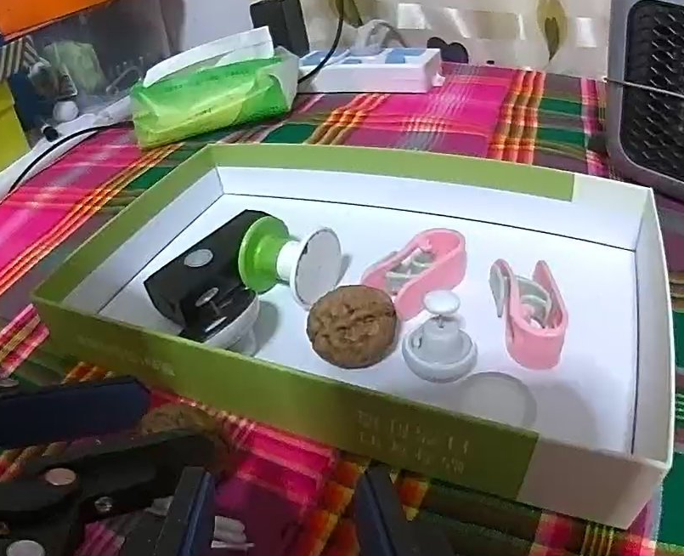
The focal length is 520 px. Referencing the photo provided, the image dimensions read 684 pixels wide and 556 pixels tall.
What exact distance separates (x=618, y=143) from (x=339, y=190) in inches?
6.65

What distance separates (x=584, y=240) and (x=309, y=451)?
0.167 m

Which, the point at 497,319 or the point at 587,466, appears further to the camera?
the point at 497,319

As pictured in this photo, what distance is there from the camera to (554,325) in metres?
0.178

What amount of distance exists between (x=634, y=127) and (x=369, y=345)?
8.34 inches

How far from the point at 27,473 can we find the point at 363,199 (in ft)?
0.708

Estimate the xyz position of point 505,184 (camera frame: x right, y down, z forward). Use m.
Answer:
(0.078, -0.046, 0.240)

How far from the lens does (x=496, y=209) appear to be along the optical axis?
9.78 inches

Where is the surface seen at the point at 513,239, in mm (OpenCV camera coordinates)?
(82, -20, 242)

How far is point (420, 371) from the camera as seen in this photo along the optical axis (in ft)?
0.574

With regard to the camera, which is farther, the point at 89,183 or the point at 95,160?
the point at 95,160

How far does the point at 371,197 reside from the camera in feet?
0.901

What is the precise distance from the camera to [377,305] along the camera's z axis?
0.592 feet

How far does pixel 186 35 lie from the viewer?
2.265 feet

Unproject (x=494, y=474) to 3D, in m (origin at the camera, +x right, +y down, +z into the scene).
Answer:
(0.044, 0.054, 0.135)

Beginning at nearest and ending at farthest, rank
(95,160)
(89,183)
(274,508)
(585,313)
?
(274,508) < (585,313) < (89,183) < (95,160)

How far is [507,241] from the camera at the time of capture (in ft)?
0.794

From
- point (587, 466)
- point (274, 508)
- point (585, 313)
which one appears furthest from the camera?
point (585, 313)

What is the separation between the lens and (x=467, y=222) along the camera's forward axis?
10.13 inches

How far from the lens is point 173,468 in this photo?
13.0 cm

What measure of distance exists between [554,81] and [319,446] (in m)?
0.443

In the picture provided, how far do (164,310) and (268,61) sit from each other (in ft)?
0.919
